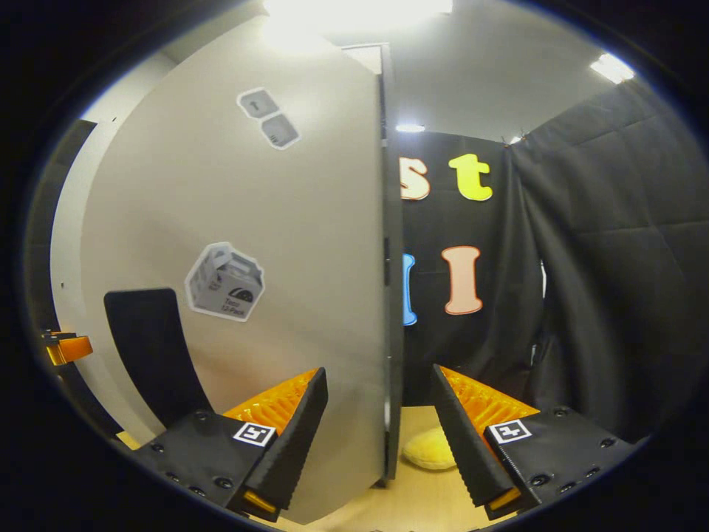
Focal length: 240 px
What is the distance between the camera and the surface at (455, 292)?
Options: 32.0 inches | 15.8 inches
32.0 inches
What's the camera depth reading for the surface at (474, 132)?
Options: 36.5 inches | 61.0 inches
36.5 inches
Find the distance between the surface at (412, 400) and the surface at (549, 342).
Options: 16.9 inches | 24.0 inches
24.0 inches
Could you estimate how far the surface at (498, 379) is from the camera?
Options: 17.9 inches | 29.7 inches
29.7 inches
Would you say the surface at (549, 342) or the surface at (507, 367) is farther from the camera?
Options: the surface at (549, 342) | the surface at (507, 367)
the surface at (507, 367)
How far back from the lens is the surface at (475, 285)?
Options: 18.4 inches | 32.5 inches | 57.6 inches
32.5 inches
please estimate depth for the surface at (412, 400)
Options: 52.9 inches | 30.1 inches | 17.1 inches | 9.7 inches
30.1 inches
